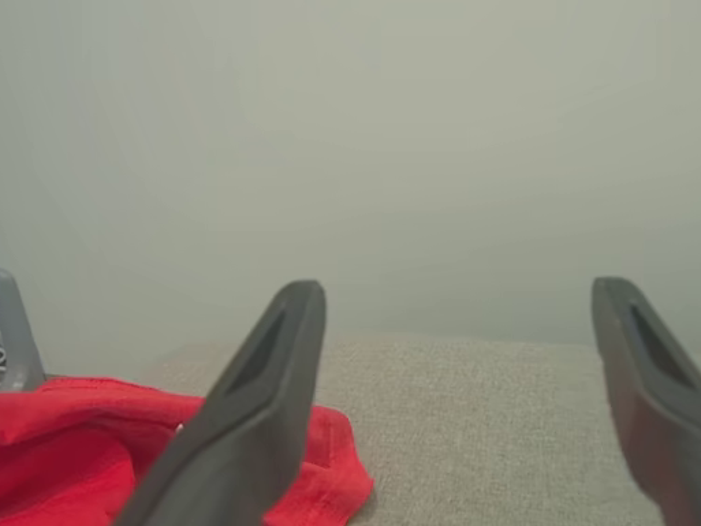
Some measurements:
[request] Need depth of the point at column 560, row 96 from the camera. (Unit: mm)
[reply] 645 mm.
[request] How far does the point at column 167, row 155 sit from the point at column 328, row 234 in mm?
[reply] 212 mm.
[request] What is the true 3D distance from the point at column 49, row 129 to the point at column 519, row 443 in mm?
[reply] 737 mm.
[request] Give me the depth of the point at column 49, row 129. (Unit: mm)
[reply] 876 mm.
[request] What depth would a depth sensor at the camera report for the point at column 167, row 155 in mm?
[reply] 836 mm.
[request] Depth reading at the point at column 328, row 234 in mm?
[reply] 806 mm.
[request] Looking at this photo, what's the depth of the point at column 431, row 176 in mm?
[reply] 730 mm.
